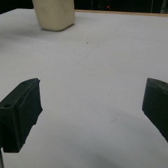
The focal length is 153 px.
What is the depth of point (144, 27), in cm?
34.6
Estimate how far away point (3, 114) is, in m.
0.07
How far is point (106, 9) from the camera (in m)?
1.81
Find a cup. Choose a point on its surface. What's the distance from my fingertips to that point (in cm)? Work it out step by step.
Where the fingertips would meet: pixel (91, 92), depth: about 11.2 cm
Cup: pixel (54, 14), depth: about 35.0 cm
Ahead = object depth - fingertip depth = 35.0 - 11.2 = 23.8 cm
Right of the fingertips: about -6.7 cm
Down from the fingertips: about -16.7 cm
Total distance = sqrt(ahead^2 + right^2 + down^2) = sqrt(23.8^2 + (-6.7)^2 + (-16.7)^2) = 29.8 cm
